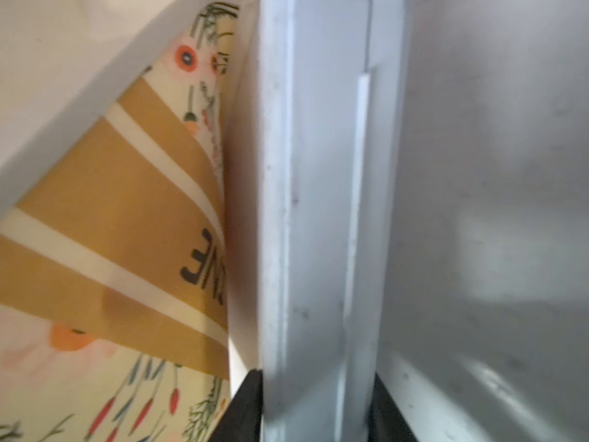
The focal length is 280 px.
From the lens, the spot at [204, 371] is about 0.165 m away.
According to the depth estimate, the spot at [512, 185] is 0.064 m from the camera.
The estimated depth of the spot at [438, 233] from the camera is 0.081 m.
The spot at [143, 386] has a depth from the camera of 0.133 m.
